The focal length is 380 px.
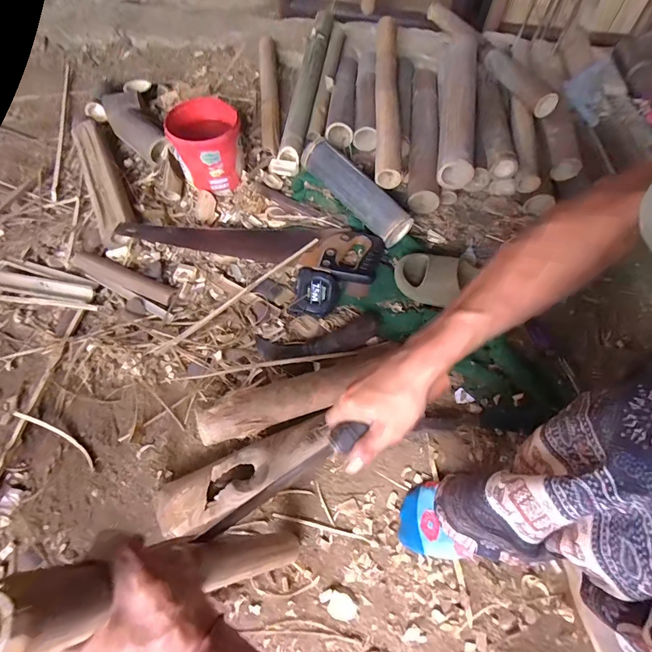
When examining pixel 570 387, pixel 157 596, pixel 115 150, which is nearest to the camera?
pixel 157 596

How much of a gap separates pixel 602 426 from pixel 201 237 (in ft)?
2.252

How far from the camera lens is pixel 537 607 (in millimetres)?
510

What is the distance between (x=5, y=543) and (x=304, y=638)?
0.427 metres

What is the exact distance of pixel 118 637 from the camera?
0.238 meters

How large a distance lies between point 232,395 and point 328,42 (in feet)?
3.183

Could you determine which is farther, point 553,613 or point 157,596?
point 553,613

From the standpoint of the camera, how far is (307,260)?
730mm

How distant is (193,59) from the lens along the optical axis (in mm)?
1053

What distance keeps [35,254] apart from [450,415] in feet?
2.805

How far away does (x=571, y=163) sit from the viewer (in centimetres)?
80.3

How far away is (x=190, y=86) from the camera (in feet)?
3.328

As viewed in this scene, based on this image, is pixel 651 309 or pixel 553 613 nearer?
pixel 553 613

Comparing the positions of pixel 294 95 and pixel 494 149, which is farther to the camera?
pixel 294 95

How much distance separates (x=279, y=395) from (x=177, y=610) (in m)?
0.336

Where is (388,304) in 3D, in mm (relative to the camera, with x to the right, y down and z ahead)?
(118, -40, 714)

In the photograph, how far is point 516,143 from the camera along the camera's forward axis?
2.679 ft

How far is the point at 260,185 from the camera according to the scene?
2.644 ft

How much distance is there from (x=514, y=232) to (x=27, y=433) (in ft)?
3.226

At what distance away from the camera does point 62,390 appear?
0.630 metres

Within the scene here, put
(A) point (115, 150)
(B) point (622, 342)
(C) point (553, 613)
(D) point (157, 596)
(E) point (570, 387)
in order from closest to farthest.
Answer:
(D) point (157, 596), (C) point (553, 613), (E) point (570, 387), (B) point (622, 342), (A) point (115, 150)

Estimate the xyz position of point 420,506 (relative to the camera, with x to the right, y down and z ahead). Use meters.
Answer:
(0.138, 0.263, 0.550)

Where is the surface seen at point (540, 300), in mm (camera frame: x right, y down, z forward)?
(185, -22, 326)
